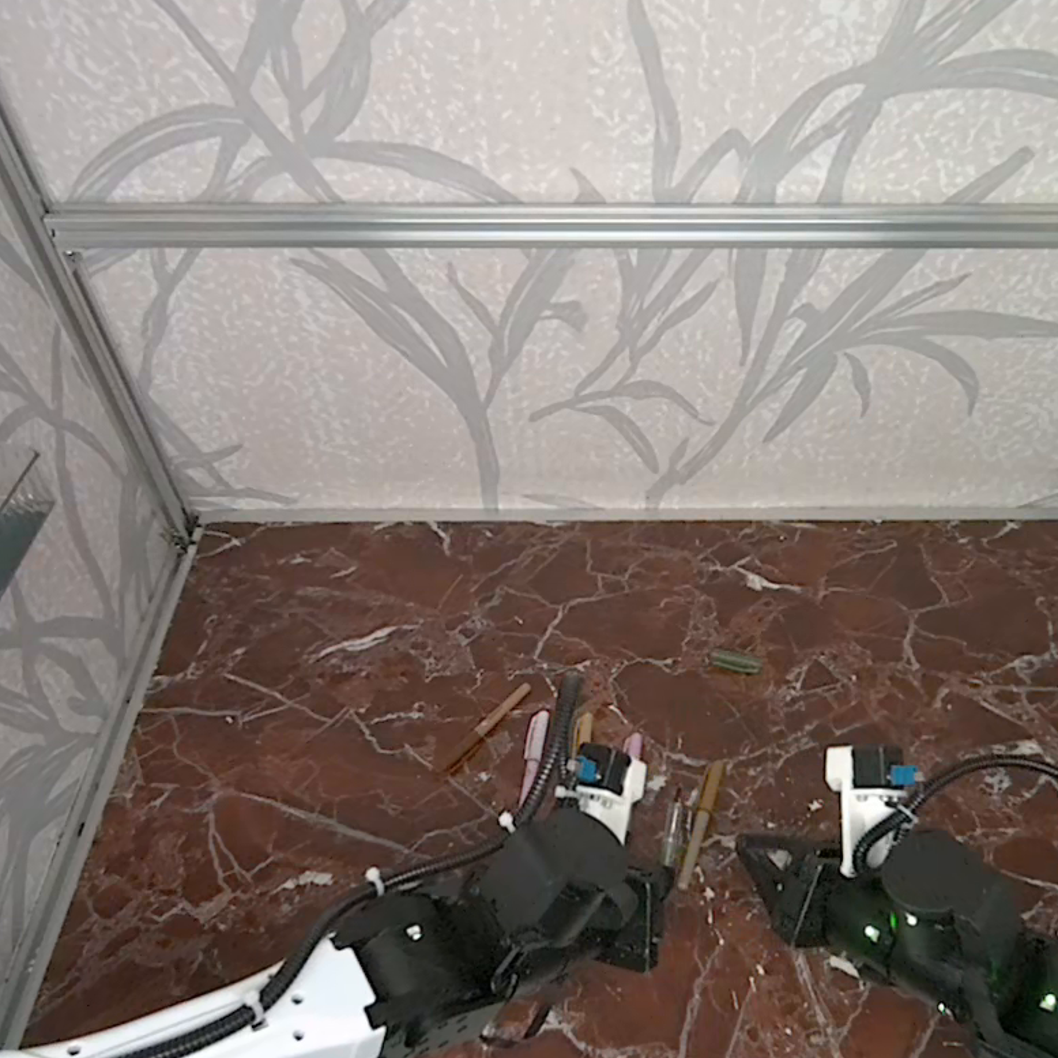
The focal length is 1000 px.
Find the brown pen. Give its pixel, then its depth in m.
(516, 696), 1.071 m
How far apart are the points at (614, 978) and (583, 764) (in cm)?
30.2
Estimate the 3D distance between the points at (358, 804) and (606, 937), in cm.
41.3
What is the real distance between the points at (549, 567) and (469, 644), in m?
0.144
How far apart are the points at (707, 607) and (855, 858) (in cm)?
50.4
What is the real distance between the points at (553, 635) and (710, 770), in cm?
24.3
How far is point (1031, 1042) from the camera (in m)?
0.581
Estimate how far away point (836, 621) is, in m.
1.137
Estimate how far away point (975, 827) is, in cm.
97.8
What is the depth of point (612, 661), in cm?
110.3
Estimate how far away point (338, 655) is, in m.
1.109
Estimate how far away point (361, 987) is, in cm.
52.8
